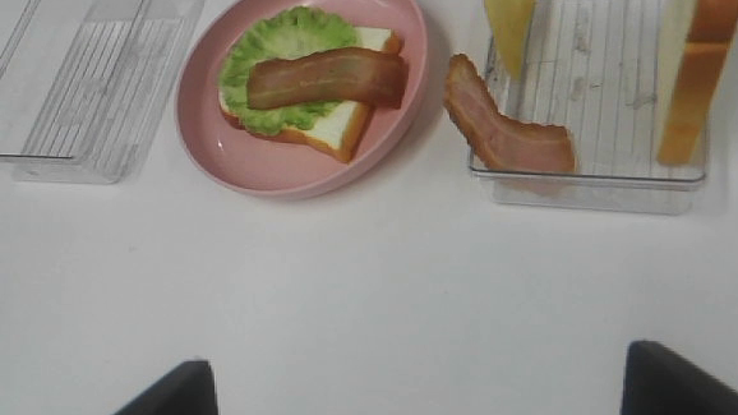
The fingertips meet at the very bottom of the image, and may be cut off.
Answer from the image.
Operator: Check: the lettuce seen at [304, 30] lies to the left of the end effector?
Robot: yes
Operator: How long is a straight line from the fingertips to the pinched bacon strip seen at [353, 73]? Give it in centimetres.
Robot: 36.8 centimetres
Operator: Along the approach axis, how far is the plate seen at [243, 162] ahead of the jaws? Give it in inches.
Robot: 14.7 inches
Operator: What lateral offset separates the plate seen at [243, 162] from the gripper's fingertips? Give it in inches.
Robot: left 4.6 inches
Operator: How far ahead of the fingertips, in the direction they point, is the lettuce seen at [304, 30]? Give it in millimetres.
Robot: 420 millimetres
